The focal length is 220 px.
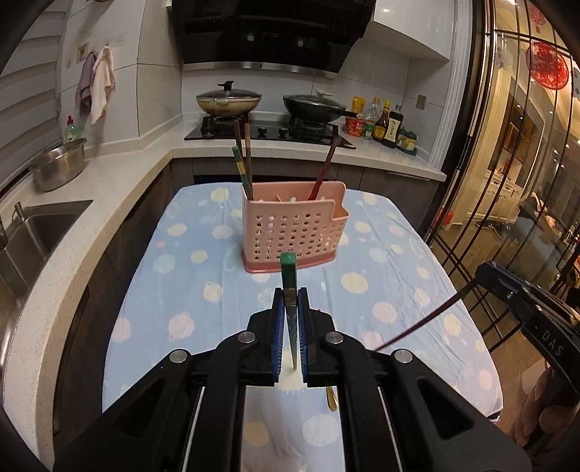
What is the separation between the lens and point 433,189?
103.2 centimetres

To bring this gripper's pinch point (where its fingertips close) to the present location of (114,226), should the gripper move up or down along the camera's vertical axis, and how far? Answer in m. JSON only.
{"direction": "up", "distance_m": 0.054}

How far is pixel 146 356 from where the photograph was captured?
0.23 meters

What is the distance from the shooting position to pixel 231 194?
57.8cm

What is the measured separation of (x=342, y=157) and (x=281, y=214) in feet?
2.08

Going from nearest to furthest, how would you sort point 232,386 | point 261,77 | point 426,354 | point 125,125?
point 232,386 < point 426,354 < point 125,125 < point 261,77

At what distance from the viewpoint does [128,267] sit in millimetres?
463

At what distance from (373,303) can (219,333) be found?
0.27 metres

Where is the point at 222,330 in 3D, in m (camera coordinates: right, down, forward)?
(-0.099, 0.139, 0.296)

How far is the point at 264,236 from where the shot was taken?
1.149 ft

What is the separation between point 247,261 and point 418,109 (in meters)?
1.41

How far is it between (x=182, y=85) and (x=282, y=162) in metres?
0.88

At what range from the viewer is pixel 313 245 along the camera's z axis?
15.68 inches

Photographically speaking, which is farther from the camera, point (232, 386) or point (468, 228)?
point (468, 228)

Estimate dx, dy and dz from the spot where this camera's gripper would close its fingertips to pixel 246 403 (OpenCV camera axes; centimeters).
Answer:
(-5.5, 17.5, 8.8)

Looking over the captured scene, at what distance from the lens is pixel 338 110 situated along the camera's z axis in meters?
0.87

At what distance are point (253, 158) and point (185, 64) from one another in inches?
31.52

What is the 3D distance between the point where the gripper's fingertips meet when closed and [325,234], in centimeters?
27.0

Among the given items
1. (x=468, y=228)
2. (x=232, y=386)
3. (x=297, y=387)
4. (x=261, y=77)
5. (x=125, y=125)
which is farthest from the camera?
(x=261, y=77)

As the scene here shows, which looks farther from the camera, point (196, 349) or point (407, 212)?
point (407, 212)

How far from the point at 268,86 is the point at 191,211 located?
1.02 m

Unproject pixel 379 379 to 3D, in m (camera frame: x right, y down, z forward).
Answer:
(0.032, 0.051, 0.062)

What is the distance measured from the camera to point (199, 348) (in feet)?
0.88

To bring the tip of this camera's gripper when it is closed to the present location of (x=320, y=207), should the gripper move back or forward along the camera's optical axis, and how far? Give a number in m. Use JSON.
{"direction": "forward", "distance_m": 0.213}

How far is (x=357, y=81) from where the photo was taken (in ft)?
3.71

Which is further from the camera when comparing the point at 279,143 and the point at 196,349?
the point at 279,143

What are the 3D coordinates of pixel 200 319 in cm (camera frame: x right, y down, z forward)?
(-13.7, 12.7, 30.3)
